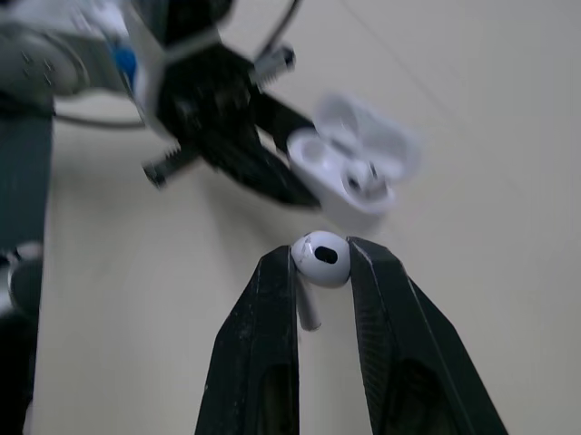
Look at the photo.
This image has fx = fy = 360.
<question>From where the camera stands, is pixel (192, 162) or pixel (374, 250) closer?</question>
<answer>Pixel (374, 250).</answer>
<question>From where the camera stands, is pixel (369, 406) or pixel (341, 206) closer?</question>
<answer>Pixel (369, 406).</answer>
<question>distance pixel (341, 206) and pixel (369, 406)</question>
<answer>Roughly 3.8 in.</answer>
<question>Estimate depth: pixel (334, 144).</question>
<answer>Roughly 6.8 in.</answer>
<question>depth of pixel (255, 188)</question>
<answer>Roughly 6.9 in.</answer>
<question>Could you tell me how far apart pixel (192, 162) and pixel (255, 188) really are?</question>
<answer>Roughly 1.8 in.</answer>
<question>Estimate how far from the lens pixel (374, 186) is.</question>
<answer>Roughly 6.1 in.</answer>
